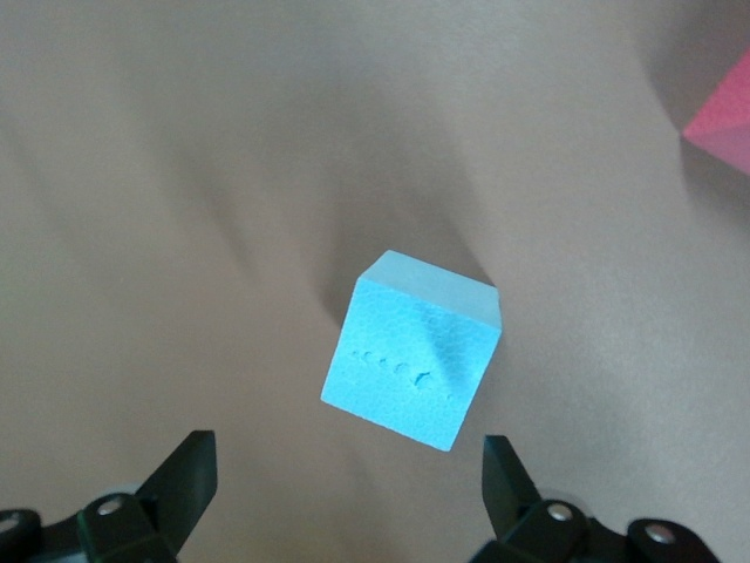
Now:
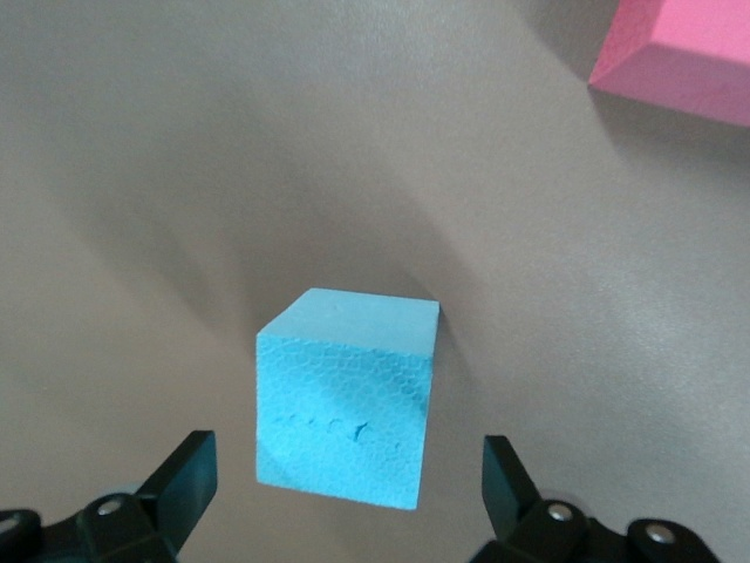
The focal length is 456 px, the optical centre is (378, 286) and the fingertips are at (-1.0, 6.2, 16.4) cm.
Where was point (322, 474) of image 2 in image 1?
[379, 405]
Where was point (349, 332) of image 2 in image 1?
[432, 295]
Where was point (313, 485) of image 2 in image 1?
[368, 412]
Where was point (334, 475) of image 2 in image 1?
[389, 409]
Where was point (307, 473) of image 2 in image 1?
[366, 402]
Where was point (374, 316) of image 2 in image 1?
[448, 287]
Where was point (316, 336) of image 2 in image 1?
[408, 291]
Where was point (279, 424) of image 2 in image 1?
[354, 356]
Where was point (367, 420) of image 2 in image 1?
[430, 369]
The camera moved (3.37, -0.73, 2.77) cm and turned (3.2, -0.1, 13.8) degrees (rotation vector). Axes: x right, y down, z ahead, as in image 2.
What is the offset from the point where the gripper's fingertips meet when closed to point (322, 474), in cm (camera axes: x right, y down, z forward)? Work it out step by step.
Same point in image 1: (379, 405)
Lens distortion: small
Without the rotation = (379, 405) rotated by (-3.2, 0.1, -13.8) degrees = (412, 429)
Shift in x = 412 − 322 = 90 px
Pixels from centre = 412 − 378 = 34 px
Depth = (focal length × move right − pixels from centre × move ahead) / shift = (456 × 3.37 − 34 × 2.77) / 90 = (1536.72 − 94.18) / 90 = 1442.54 / 90 = 16.0 cm
Right of the camera = (x − centre x) × depth / focal length = (322 − 378) × 16.0 / 456 = -2.0 cm
Down from the camera = (y − centre y) × depth / focal length = (474 − 286) × 16.0 / 456 = 6.6 cm
Offset = (right, down, depth) − fingertips = (-2.0, 6.6, 16.0) − (-1.0, 6.2, 16.4) = (-1.0, 0.4, -0.4) cm
Is that point where the fingertips would close? yes
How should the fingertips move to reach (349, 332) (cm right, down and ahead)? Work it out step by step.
Same point in image 1: (432, 295)
Lens distortion: small
Without the rotation = (432, 295) rotated by (-3.2, 0.1, -13.8) degrees = (437, 307)
Shift in x = 437 − 349 = 88 px
Pixels from centre = 437 − 378 = 59 px
Depth = (focal length × move right − pixels from centre × move ahead) / shift = (456 × 3.37 − 59 × 2.77) / 88 = (1536.72 − 163.43) / 88 = 1373.29 / 88 = 15.6 cm
Right of the camera = (x − centre x) × depth / focal length = (349 − 378) × 15.6 / 456 = -1.0 cm
Down from the camera = (y − centre y) × depth / focal length = (332 − 286) × 15.6 / 456 = 1.6 cm
Offset = (right, down, depth) − fingertips = (-1.0, 1.6, 15.6) − (-1.0, 6.2, 16.4) = (0.0, -4.6, -0.8) cm
Is that point where the fingertips would close? no
